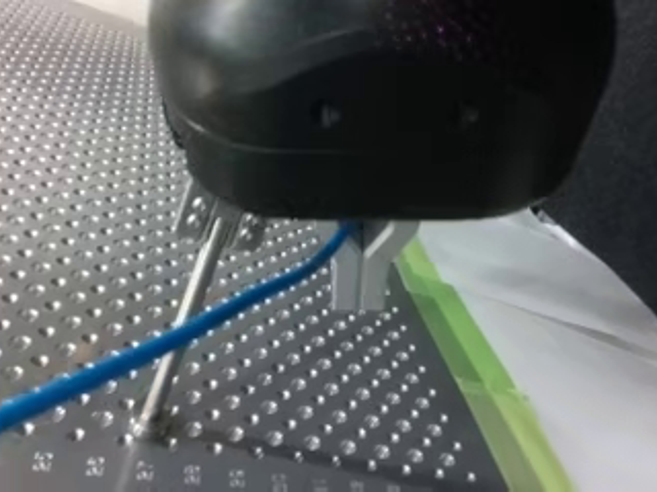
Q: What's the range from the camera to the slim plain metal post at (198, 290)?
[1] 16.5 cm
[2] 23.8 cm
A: [2]
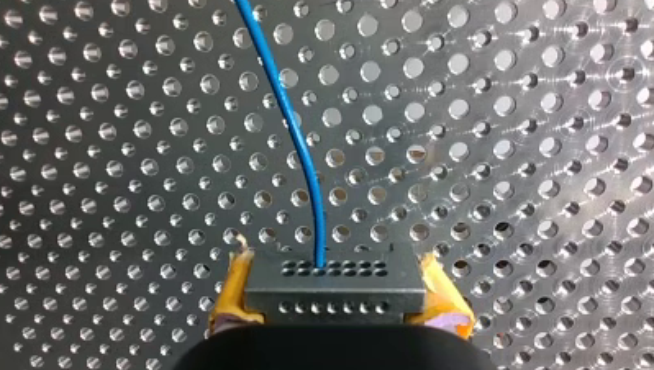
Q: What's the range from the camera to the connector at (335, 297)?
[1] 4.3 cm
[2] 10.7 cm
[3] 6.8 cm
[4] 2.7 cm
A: [2]
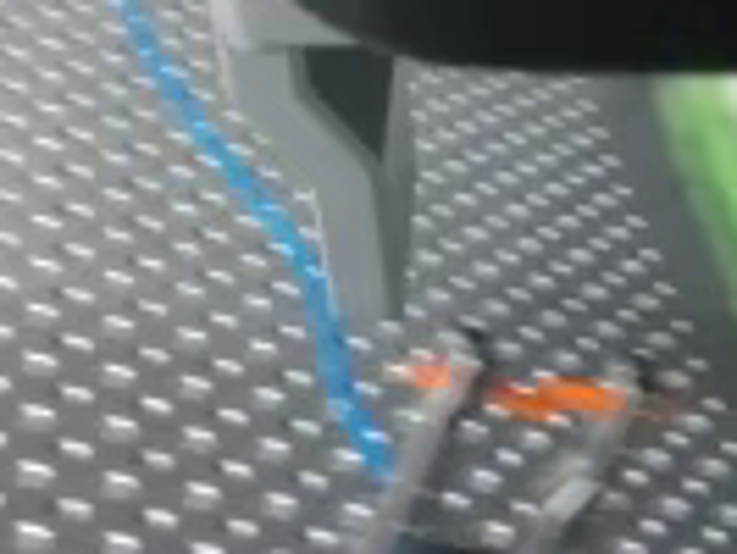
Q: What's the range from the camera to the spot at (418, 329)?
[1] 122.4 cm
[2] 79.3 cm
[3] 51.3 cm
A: [3]
